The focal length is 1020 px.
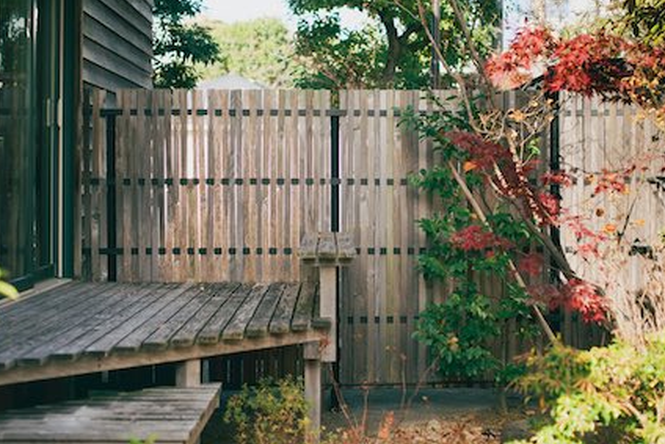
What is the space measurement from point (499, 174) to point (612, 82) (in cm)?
116

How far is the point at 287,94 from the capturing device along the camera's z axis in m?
7.76

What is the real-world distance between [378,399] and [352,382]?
0.34 m

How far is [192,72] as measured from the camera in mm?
19662

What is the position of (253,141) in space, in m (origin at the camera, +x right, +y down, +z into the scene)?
(-0.60, -0.60, 7.74)

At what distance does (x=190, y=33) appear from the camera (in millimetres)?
18114

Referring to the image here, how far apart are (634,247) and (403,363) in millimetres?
2296

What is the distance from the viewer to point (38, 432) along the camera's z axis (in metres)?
4.23

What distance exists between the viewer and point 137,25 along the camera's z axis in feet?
35.4

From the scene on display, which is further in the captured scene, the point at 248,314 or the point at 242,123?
the point at 242,123

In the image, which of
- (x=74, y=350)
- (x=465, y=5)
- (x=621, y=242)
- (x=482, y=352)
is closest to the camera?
(x=74, y=350)

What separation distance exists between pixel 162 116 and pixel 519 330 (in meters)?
3.13

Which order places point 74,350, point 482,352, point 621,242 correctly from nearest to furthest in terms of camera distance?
point 74,350 → point 621,242 → point 482,352

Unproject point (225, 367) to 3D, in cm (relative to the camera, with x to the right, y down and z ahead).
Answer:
(-82, 112, 798)

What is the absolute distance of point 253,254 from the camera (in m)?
7.81

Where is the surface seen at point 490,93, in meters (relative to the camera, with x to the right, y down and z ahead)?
(1.05, -0.86, 6.77)

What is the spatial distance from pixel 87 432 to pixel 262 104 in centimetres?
393

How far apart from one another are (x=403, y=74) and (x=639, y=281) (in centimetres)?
1306

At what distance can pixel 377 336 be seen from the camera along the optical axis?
7.82 m

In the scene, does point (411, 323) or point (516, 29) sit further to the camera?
point (411, 323)

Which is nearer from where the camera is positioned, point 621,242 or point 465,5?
point 621,242

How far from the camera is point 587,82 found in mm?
5720

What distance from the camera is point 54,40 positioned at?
742 cm
